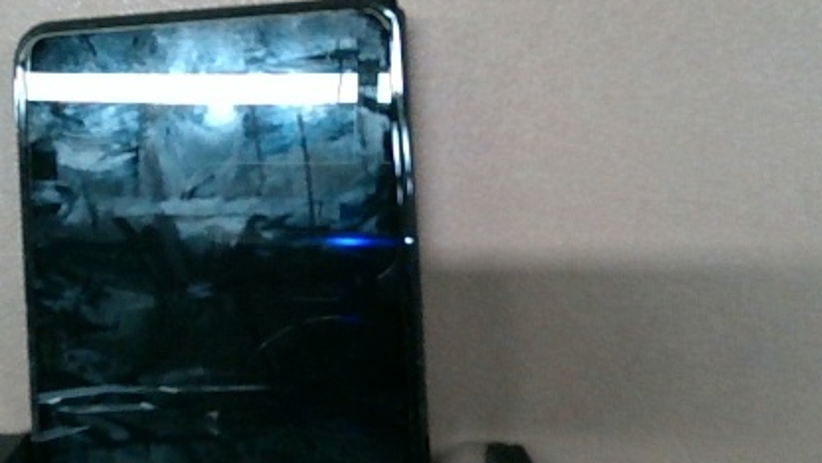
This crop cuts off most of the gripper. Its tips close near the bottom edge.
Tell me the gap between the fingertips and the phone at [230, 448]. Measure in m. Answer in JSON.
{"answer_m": 0.028}
